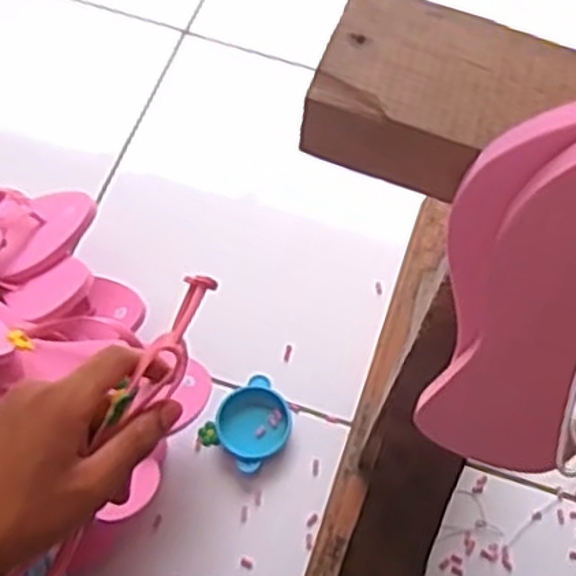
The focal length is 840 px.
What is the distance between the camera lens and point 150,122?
0.964 m

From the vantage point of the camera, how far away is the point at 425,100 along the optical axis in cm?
28.5

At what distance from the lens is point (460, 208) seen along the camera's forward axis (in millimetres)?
288

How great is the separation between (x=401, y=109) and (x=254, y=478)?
0.562m

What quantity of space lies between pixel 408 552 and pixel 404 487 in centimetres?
5.6

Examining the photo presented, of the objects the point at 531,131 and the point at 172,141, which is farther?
the point at 172,141

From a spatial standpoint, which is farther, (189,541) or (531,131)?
(189,541)

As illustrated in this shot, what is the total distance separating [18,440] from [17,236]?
16.46 inches

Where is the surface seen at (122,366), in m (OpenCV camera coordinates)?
(-0.086, 0.041, 0.440)

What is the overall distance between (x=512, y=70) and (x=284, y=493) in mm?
567

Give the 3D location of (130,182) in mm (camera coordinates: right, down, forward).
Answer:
(-172, -116, 930)

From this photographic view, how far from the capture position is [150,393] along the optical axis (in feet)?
1.443

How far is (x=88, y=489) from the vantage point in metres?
0.407

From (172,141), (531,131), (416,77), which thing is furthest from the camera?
(172,141)

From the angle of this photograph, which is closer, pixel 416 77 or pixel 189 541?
pixel 416 77

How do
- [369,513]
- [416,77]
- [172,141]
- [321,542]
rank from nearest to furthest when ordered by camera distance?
[416,77] < [369,513] < [321,542] < [172,141]

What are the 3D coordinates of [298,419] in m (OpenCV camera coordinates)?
(0.010, 0.126, 0.801)

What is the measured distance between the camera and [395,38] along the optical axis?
0.294m

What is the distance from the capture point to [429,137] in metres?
0.284

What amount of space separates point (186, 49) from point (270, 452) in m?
0.487

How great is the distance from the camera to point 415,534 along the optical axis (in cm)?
59.3

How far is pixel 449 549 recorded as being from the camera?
750 mm

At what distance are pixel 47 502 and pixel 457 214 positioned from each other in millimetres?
236
